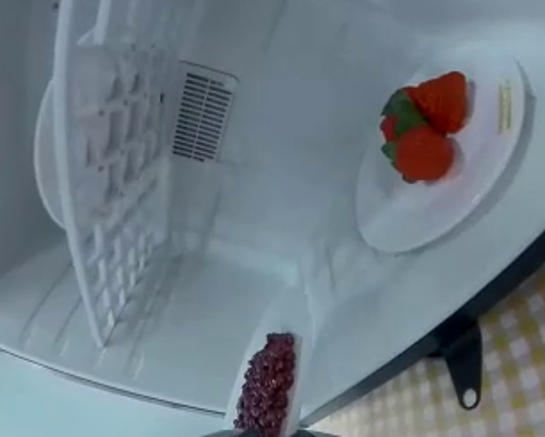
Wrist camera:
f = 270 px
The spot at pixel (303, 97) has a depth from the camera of 27.2 centimeters.
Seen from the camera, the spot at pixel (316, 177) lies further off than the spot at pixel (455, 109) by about 16.0 centimeters.
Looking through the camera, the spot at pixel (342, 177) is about 30.5 centimeters away.
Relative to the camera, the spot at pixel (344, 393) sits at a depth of 18.7 centimeters.
